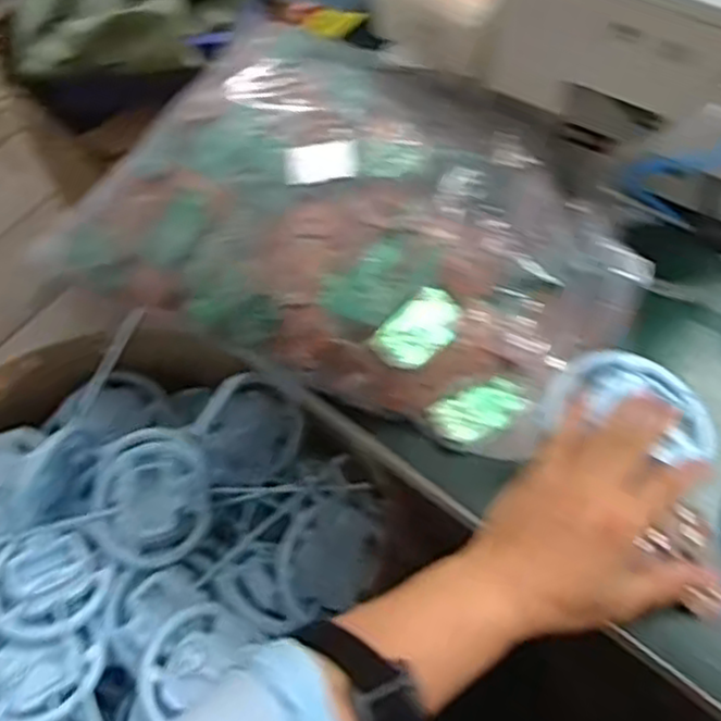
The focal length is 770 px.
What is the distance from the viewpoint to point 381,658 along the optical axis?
409 mm

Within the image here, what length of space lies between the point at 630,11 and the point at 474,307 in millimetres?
211

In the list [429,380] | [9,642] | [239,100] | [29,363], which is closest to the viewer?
[429,380]

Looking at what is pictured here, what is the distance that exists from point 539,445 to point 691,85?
24.0 centimetres

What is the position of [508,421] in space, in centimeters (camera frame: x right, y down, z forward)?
(9.6, 3.6, 51.4)

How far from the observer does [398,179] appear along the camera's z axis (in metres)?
0.51

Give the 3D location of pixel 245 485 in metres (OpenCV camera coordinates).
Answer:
(-0.113, 0.117, 0.780)

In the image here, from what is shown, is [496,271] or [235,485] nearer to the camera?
[496,271]

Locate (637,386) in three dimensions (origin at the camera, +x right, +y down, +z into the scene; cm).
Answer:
(18.2, 1.4, 51.8)

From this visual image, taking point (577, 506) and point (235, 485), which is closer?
point (577, 506)

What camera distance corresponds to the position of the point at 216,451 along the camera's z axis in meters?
0.76

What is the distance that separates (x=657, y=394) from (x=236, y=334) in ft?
0.92

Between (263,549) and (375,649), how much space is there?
347mm

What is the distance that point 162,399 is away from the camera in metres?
0.86

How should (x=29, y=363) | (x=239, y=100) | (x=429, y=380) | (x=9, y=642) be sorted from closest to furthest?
(x=429, y=380)
(x=239, y=100)
(x=9, y=642)
(x=29, y=363)

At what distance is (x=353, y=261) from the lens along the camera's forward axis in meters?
0.52

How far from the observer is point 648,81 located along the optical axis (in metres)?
0.47

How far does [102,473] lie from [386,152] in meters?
0.42

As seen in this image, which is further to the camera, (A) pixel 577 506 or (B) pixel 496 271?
(B) pixel 496 271

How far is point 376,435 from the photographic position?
0.52 meters

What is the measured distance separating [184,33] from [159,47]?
56 mm

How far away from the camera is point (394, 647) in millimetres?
412

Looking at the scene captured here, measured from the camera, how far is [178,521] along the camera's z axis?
0.71 metres
